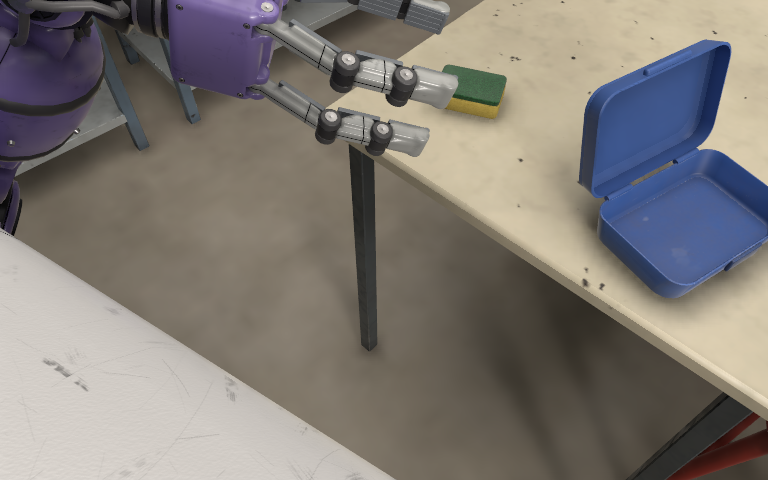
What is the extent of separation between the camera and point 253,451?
94mm

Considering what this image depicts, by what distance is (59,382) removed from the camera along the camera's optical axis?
0.096 meters

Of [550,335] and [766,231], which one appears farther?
[550,335]

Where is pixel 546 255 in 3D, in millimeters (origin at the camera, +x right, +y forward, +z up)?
(196, 725, -19)

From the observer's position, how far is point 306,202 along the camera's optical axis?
1.751 m

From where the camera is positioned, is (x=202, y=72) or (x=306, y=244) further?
(x=306, y=244)

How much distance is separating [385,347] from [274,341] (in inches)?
10.75

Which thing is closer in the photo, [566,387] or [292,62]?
[566,387]

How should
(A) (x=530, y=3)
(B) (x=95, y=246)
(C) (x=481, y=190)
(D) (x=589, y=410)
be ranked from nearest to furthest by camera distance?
(C) (x=481, y=190) → (A) (x=530, y=3) → (D) (x=589, y=410) → (B) (x=95, y=246)

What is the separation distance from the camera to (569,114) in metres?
0.879

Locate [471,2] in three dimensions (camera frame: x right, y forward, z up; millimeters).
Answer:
(346, 2383, 940)

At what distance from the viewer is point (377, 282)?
158.4 cm

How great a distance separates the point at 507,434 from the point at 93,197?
1.325 m

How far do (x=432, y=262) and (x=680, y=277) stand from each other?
0.946m

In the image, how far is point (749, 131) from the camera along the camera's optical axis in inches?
33.74

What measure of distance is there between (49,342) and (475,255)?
1.565m

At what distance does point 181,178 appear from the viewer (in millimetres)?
1809

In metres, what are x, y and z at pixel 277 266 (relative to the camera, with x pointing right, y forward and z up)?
(-0.286, 1.614, -0.071)

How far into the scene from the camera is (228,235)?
1.678m

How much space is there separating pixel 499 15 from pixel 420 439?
887mm

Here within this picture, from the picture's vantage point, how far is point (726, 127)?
0.862 meters

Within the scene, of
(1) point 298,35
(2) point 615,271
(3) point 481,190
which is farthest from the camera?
(3) point 481,190

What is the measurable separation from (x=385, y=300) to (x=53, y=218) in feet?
3.226
